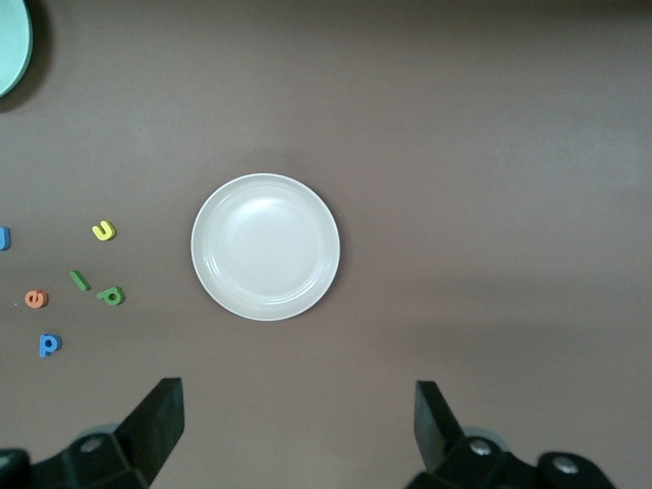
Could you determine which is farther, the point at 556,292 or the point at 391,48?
the point at 556,292

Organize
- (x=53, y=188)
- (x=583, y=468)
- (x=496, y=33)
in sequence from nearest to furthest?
(x=583, y=468) → (x=496, y=33) → (x=53, y=188)

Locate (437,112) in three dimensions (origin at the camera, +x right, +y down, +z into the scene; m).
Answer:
(0.145, -0.179, 0.525)

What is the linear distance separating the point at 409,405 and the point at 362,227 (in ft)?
0.891

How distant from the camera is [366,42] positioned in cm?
51.5

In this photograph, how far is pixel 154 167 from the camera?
53.9 cm

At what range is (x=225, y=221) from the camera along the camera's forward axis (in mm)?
540

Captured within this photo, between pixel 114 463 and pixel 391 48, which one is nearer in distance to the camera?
pixel 114 463

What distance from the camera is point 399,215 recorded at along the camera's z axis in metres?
0.543

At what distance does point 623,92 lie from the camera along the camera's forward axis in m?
0.518

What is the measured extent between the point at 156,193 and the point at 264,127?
17.5cm

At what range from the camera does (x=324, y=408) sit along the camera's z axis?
58.0 cm

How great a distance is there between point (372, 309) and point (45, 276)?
472 millimetres

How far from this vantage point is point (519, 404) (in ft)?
1.883

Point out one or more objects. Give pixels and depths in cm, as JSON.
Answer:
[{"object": "beige plate", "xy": [266, 248], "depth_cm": 54.6}]

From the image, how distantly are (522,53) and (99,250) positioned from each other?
0.637 m

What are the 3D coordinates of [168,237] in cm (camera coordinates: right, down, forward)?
(-22.5, -1.2, 55.2)

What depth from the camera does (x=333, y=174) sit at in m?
0.537
